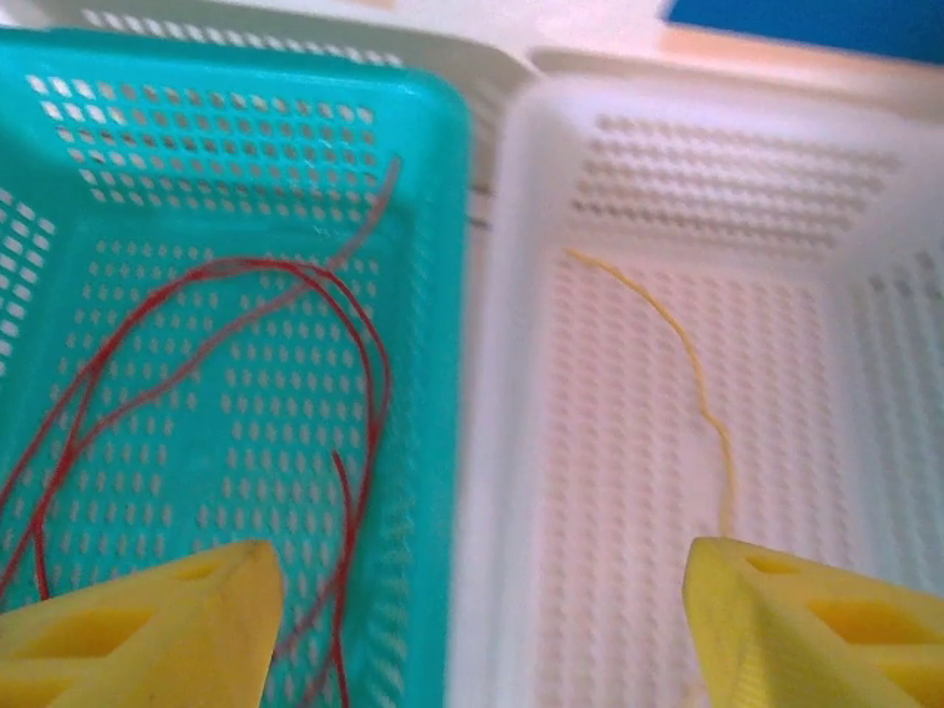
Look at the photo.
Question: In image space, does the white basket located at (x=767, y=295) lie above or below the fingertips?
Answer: Above

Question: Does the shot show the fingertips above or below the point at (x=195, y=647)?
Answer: Above

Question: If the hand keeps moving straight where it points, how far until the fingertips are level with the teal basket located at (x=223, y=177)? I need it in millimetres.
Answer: Roughly 265 mm

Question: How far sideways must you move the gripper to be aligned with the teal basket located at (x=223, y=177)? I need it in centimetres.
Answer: Left: 14.4 cm

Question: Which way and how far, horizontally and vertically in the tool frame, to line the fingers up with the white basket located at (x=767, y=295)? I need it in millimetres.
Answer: Right: 182 mm, down: 53 mm

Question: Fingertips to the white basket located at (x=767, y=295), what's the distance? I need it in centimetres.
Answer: Roughly 33.4 cm

